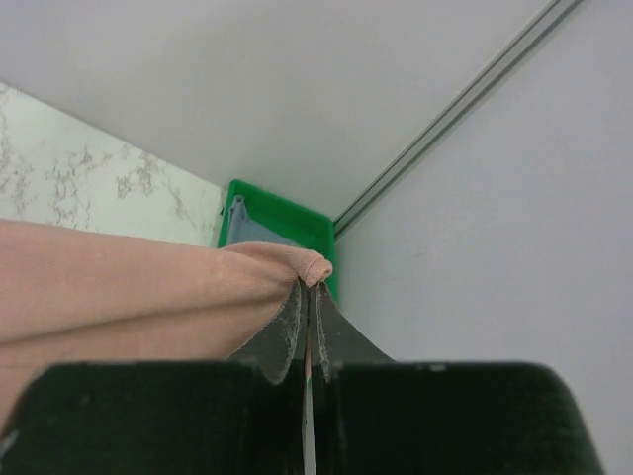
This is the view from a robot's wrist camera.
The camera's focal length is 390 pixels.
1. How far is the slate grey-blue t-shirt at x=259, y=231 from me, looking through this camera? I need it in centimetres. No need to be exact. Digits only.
80
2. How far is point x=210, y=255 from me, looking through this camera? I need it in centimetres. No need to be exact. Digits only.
16
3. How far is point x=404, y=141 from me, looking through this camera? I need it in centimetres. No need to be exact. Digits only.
71
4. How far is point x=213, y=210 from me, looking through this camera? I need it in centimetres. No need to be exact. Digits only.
79
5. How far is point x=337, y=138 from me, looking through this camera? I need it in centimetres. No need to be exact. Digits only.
72
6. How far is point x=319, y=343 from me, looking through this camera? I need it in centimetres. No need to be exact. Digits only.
9
